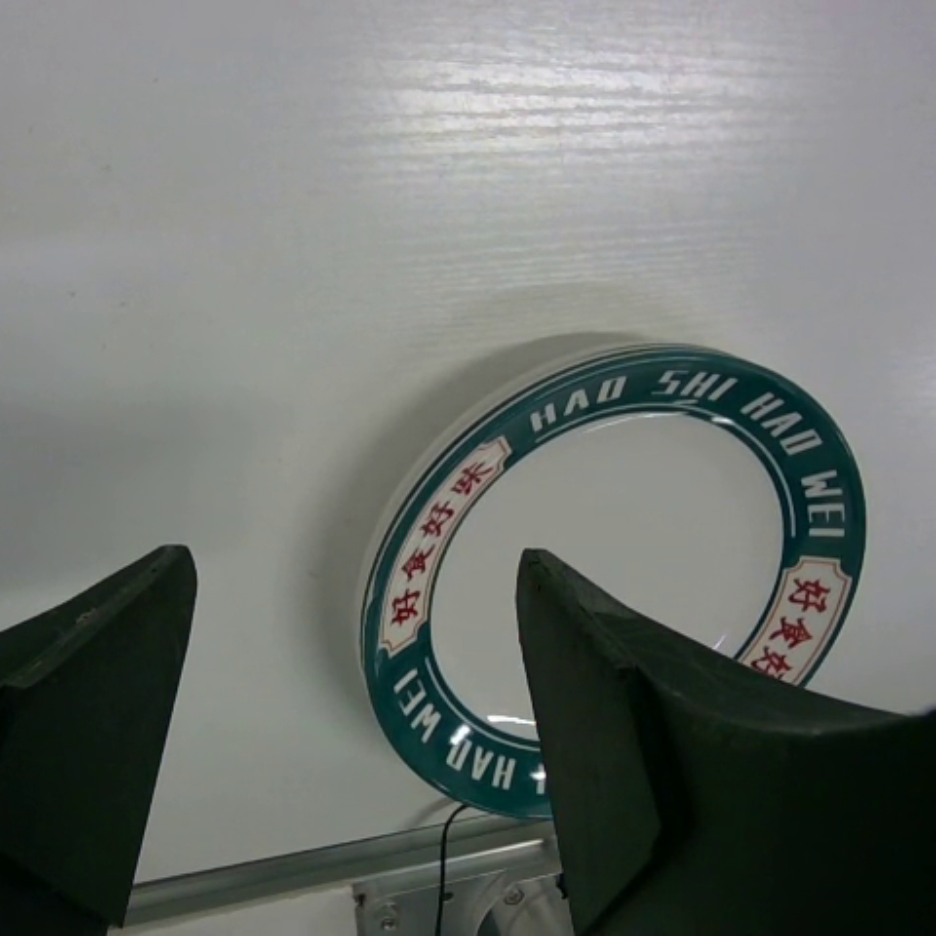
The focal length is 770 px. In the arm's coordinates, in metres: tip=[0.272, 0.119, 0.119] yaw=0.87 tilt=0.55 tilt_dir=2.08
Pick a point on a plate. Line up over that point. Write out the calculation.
Plate: pixel (677, 468)
Spot straight below the gripper: (294, 408)
Error right in the picture ~ 0.139 m
Error up in the picture ~ -0.031 m
Picture right, in the arm's axes = (cos(yaw), sin(yaw)) = (cos(0.87), sin(0.87)) = (0.645, 0.764)
Picture up, in the arm's axes = (-sin(yaw), cos(yaw)) = (-0.764, 0.645)
Move = error right * picture right + error up * picture up = 0.139 * (0.645, 0.764) + (-0.031) * (-0.764, 0.645) = (0.113, 0.086) m
New position = tip + move = (0.272, 0.119) + (0.113, 0.086) = (0.385, 0.205) m
Length of the move = sqrt(0.113**2 + 0.086**2) = 0.142 m
Lined up before moving (within 0.02 m)? 0.142 >= 0.02, so no
